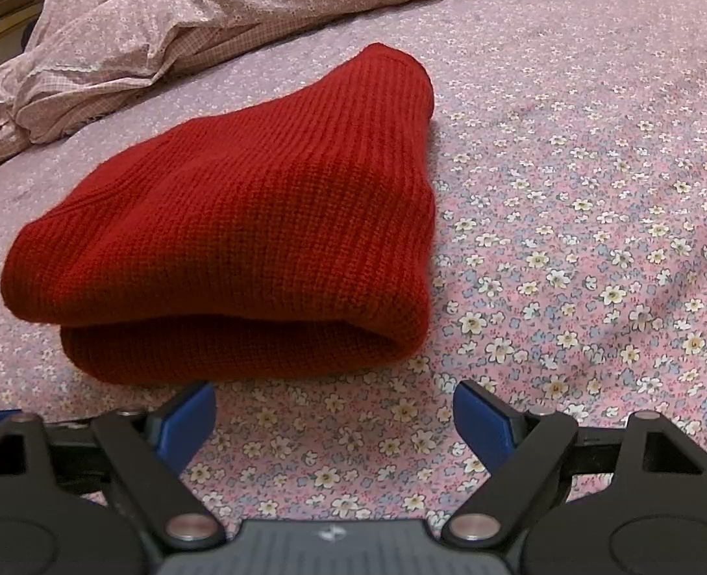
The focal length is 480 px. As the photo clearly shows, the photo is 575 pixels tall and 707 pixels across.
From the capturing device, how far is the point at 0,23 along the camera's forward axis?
1298 millimetres

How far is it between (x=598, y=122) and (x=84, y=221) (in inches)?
13.38

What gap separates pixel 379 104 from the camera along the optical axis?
0.778ft

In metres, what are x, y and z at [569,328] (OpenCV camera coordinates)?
(0.100, 0.019, 0.207)

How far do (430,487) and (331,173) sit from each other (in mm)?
132

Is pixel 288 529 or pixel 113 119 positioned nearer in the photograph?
pixel 288 529

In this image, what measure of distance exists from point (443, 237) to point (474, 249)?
21mm

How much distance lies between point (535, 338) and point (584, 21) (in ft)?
1.526

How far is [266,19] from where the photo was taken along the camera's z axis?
655 millimetres

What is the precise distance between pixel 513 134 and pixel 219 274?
9.40 inches

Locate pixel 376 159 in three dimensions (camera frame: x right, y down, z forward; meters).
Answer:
(0.010, -0.053, 0.196)

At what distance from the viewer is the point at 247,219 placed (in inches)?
7.18

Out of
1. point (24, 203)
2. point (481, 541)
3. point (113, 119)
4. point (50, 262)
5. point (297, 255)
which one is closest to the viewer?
point (481, 541)

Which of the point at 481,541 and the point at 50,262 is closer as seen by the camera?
the point at 481,541

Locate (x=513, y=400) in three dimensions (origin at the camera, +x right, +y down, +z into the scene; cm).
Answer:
(7.1, 5.0, 20.2)

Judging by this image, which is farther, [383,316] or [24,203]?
[24,203]

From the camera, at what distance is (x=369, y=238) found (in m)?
0.184

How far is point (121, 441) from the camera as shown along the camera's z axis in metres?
0.076

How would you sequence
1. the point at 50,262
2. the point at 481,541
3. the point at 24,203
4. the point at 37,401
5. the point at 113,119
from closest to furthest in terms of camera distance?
the point at 481,541
the point at 50,262
the point at 37,401
the point at 24,203
the point at 113,119

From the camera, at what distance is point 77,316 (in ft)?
0.656

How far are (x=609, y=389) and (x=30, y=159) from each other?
91.4cm

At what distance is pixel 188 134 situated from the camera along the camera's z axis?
0.271 metres

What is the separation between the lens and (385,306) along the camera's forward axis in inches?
7.09
